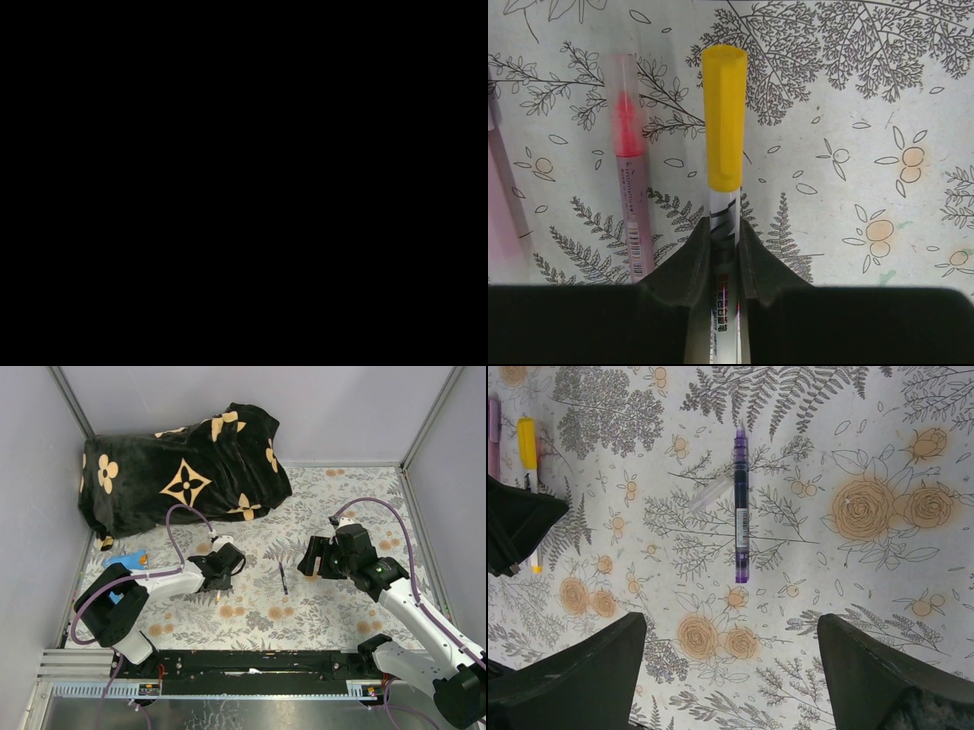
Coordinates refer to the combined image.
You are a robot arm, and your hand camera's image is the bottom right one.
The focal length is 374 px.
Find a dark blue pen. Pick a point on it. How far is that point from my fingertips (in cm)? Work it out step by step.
Where the fingertips would meet: at (731, 619), depth ≈ 14.9 cm
Dark blue pen: at (742, 501), depth ≈ 28.3 cm
Ahead = object depth - fingertip depth = 28.3 - 14.9 = 13.4 cm
Right of the fingertips ≈ 0.8 cm
Down from the fingertips ≈ -7.4 cm
Straight-line distance = √(ahead² + right² + down²) = √(13.4² + 0.8² + (-7.4)²) = 15.3 cm
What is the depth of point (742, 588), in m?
0.30
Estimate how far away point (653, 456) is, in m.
0.32
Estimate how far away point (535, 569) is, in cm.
39.8
